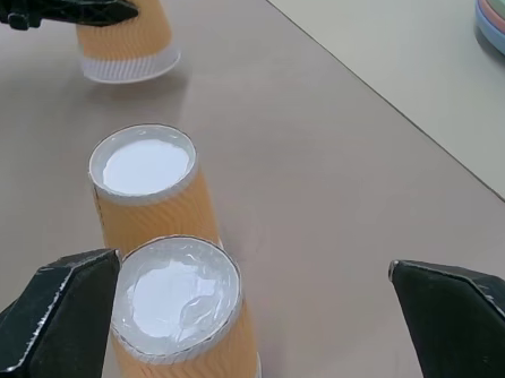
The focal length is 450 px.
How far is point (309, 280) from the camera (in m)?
0.270
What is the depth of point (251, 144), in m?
0.344
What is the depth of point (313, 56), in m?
0.424
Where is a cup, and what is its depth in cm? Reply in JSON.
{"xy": [150, 183], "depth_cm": 20.3}
